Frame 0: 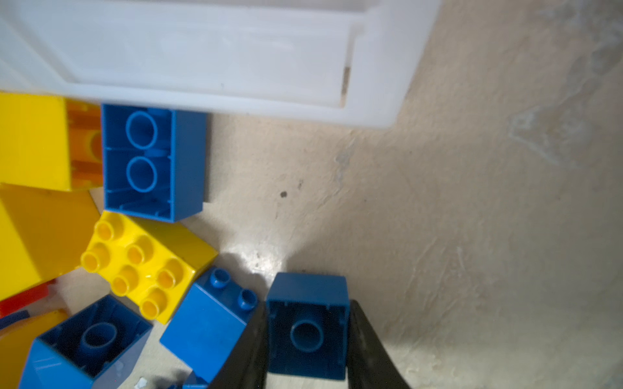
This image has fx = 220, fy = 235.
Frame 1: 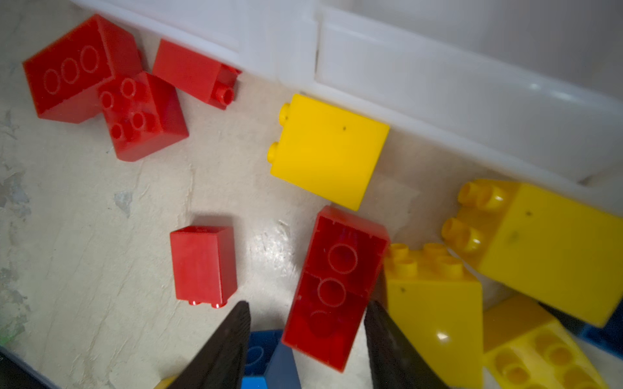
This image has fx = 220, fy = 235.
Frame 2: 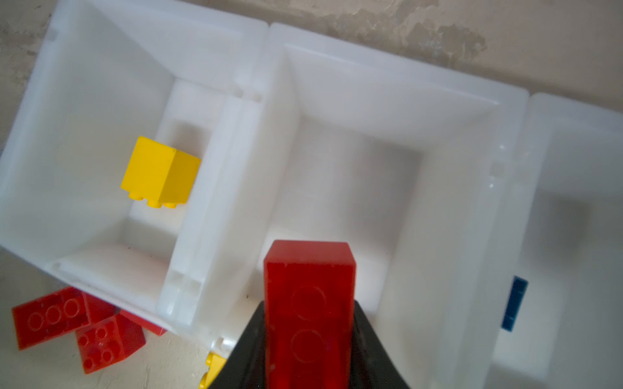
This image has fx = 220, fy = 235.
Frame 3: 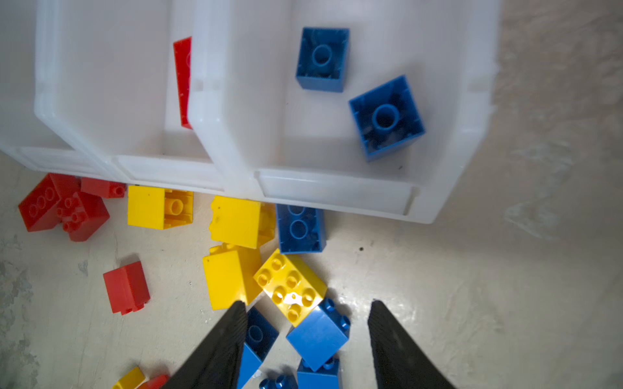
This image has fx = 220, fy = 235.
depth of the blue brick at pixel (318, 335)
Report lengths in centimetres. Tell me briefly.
16.3 cm or so.
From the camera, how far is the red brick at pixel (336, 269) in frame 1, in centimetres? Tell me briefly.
About 9.7 cm.
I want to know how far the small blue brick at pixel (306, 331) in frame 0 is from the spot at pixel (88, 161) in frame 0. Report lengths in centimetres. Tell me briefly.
The distance is about 11.1 cm.
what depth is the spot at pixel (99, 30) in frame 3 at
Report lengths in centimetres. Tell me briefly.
About 15.4 cm.
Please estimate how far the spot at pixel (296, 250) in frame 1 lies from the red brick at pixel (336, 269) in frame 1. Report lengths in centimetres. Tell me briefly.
About 3.6 cm, straight-line.
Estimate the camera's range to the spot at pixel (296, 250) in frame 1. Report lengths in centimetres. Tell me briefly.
Somewhere near 12.7 cm.
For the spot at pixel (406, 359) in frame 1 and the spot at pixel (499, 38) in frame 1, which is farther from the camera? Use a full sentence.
The more distant is the spot at pixel (499, 38) in frame 1.
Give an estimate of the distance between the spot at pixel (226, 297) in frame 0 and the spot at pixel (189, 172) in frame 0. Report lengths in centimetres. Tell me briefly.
They're about 5.5 cm apart.
